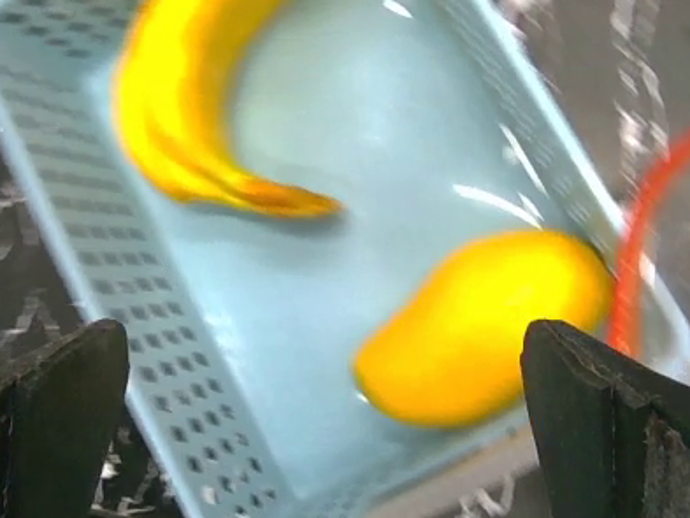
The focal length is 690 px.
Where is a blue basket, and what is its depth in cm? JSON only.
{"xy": [394, 99], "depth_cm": 35.3}
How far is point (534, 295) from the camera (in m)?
0.287
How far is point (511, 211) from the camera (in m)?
0.338
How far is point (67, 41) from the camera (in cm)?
36.0
